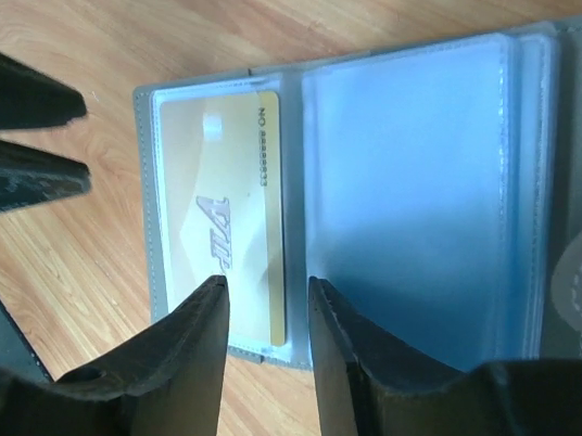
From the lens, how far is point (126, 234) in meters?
0.224

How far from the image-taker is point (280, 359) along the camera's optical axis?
0.162m

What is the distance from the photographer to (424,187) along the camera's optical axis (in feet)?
0.390

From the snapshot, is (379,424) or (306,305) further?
(306,305)

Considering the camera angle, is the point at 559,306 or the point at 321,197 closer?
the point at 559,306

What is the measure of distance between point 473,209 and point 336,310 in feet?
0.132

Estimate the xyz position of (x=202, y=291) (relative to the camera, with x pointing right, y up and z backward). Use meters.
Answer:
(-0.024, -0.020, -0.125)

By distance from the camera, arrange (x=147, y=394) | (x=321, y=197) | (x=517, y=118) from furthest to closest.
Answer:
(x=321, y=197) → (x=517, y=118) → (x=147, y=394)

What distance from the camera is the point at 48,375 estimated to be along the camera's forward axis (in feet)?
1.008

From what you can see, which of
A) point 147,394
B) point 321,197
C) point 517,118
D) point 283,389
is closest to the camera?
point 147,394

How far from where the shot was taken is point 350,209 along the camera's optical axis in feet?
0.442

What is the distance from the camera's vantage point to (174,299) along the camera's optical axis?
0.620 ft

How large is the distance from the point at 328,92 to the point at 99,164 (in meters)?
0.143

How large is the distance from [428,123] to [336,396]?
0.068 m

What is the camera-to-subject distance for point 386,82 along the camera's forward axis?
121 mm

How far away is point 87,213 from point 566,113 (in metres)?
0.220

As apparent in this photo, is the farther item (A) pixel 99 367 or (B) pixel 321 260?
(B) pixel 321 260

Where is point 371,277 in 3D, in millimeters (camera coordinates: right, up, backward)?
(23, -17, -133)

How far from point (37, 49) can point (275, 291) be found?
199 millimetres

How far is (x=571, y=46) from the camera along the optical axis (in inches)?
3.98

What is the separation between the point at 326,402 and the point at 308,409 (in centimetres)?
5.3

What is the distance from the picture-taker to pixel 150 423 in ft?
0.198

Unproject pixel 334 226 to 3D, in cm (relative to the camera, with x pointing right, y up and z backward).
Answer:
(1.3, -0.2, -13.9)
